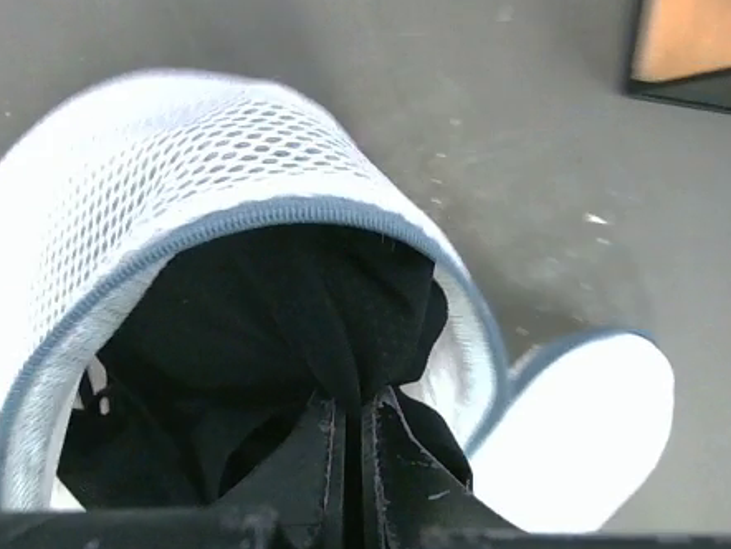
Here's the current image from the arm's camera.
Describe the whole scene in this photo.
A dark gripper reaches into the opening of a white mesh container with blue-grey trim, where there is a black piece of fabric. The container rests on a grey surface with a few small pale specks. Part of an orange-brown object with a dark edge shows in the top right corner.
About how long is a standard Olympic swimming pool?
50 metres
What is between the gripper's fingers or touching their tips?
Black fabric
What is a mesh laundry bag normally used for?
It holds delicate clothes to protect them in the washing machine.
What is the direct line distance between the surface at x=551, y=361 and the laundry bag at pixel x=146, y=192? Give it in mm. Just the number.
171
